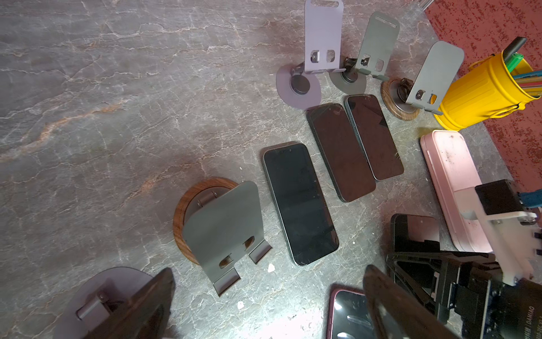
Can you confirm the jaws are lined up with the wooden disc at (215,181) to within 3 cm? no
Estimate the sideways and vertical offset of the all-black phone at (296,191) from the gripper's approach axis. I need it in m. 0.040 m to the right, then 0.055 m down
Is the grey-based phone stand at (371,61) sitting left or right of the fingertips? right
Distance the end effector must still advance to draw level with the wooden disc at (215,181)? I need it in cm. 14.0 cm
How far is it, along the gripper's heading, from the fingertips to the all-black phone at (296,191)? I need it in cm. 15.7 cm
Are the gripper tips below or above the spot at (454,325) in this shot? above
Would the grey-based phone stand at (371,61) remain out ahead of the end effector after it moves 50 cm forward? no
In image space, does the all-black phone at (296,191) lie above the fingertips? yes
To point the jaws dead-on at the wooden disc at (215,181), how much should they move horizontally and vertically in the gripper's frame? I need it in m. 0.062 m to the left, then 0.030 m down
